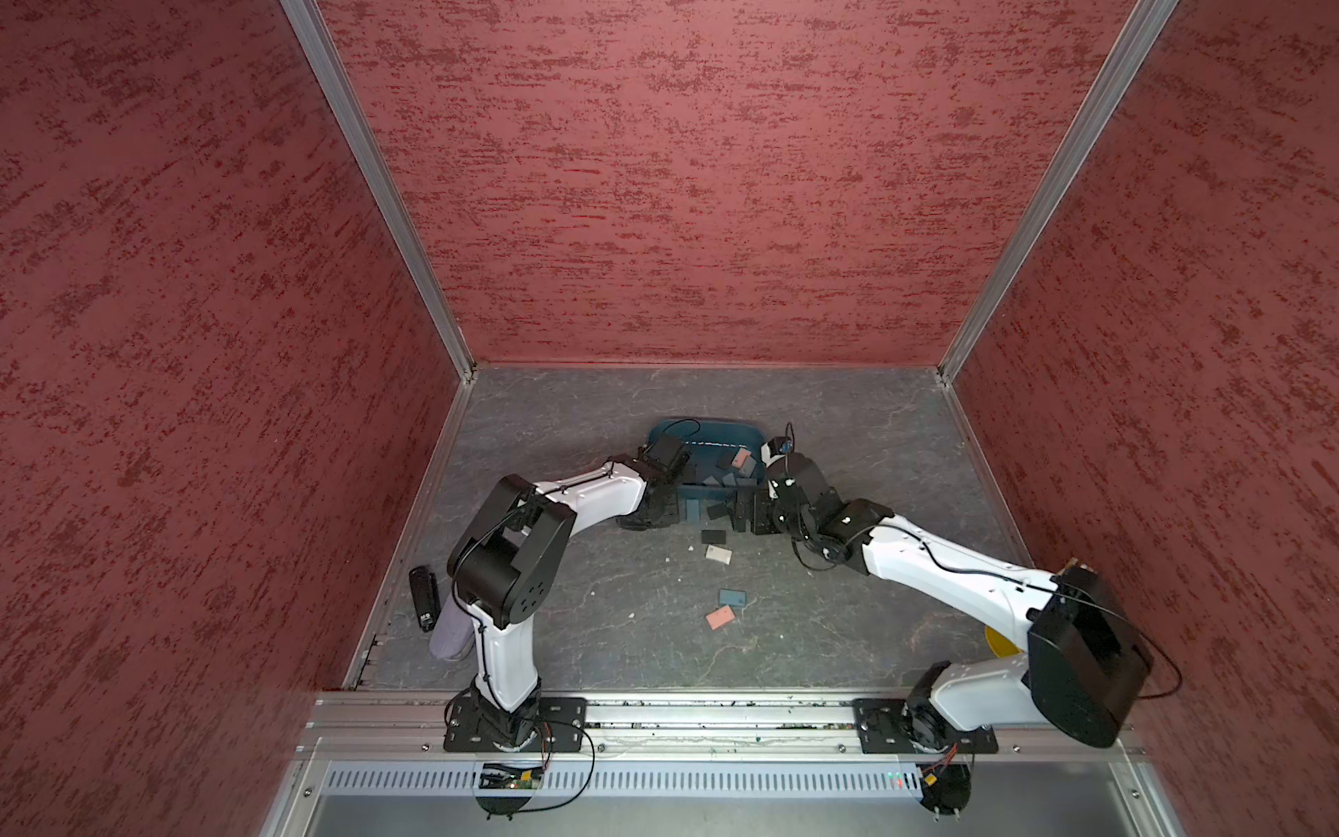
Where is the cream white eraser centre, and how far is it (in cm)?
(717, 552), 93.0 cm
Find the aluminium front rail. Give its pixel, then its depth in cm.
(622, 729), 76.6 cm
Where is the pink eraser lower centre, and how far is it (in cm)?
(724, 616), 85.4 cm
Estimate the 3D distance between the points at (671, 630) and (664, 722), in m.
0.13
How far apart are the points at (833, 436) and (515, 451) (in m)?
0.69
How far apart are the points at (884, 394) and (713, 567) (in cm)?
59.5
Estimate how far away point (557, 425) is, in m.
1.12
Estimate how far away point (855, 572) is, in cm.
60.5
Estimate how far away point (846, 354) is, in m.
1.23
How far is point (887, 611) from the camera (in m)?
0.88
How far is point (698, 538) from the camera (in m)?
0.95
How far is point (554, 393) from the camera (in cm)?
118.2
